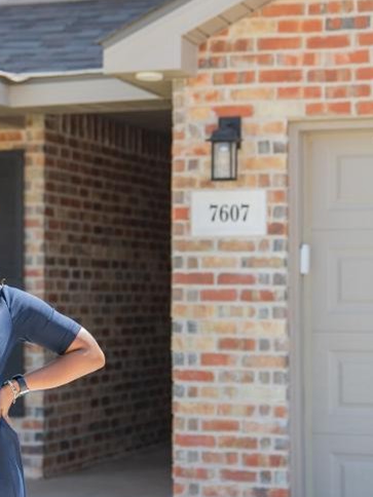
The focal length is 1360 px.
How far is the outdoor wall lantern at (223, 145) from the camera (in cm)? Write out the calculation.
Endpoints: (225, 117), (225, 181)
Real span ≈ 36.7 cm
Span in the image = 181 - 117 = 64 px
Distance = focal length × real span / span in the image = 1360 × 36.7 / 64 = 779.9 cm
